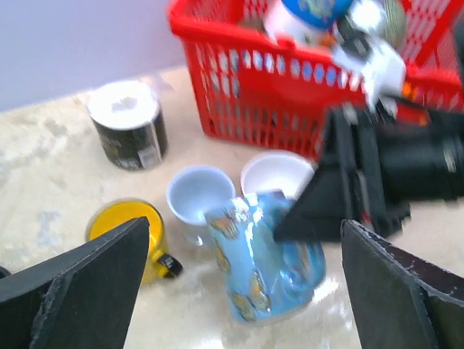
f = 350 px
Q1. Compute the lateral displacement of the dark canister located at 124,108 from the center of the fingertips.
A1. The TCP must translate sideways to align with the dark canister located at 124,108, by 18.9 cm left.

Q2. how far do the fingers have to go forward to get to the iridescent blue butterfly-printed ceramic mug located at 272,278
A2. The iridescent blue butterfly-printed ceramic mug located at 272,278 lies ahead of the gripper tips, along the gripper axis, by 4.7 cm.

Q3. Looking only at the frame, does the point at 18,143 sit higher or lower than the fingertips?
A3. The point at 18,143 is higher in the frame.

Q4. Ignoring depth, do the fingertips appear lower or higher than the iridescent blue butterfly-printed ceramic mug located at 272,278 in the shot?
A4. In the shot, the fingertips appear higher than the iridescent blue butterfly-printed ceramic mug located at 272,278.

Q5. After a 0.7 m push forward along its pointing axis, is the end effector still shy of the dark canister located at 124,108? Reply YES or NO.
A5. NO

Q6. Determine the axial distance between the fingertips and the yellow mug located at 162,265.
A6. Only counting the approach direction, the yellow mug located at 162,265 is forward of the fingertip plane by 10.9 cm.

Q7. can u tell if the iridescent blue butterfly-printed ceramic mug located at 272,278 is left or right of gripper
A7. In the photo, the iridescent blue butterfly-printed ceramic mug located at 272,278 is found to the right of the gripper.

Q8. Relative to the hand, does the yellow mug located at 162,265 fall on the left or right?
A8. In the photo, the yellow mug located at 162,265 is found to the left of the gripper.

